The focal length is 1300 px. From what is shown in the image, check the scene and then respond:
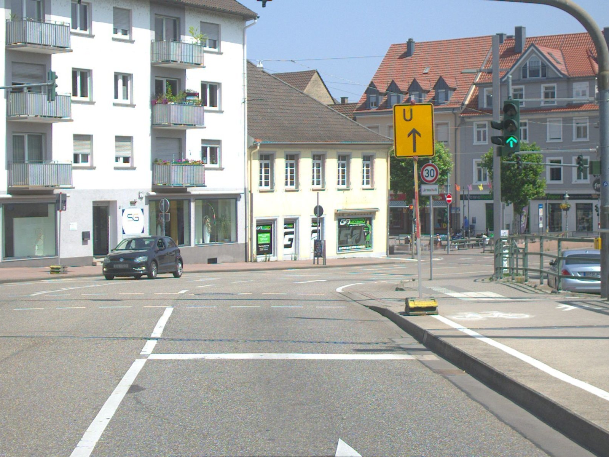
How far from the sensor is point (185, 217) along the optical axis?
63006mm

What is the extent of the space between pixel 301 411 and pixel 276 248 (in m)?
57.9

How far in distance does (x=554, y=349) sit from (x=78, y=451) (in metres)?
6.41

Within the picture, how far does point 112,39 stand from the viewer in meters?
56.6

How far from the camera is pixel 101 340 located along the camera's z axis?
1599 cm

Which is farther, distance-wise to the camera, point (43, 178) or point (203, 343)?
point (43, 178)

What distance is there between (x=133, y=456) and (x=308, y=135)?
61.6 metres

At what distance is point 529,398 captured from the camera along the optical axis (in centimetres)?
1062

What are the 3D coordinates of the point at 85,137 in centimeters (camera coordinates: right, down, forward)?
(-932, -385, 5528)

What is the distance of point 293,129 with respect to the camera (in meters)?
69.6

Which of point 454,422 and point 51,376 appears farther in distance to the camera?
point 51,376

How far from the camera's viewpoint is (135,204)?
58.2m

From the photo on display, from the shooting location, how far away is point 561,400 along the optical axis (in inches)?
389

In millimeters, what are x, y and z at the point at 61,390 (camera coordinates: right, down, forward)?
(-2106, 1392, 11253)

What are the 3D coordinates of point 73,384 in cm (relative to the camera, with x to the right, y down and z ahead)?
(-208, 140, 1173)

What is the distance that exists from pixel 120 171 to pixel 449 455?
4979 centimetres

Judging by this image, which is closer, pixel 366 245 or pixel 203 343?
pixel 203 343

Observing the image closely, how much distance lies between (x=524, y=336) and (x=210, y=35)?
162 feet

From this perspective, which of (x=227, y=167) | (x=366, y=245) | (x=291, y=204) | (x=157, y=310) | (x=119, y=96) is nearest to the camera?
(x=157, y=310)

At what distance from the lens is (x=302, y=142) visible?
68323 millimetres

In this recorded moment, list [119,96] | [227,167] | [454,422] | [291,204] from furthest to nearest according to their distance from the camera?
[291,204]
[227,167]
[119,96]
[454,422]

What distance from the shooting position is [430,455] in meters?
8.38

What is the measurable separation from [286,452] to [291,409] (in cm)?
176
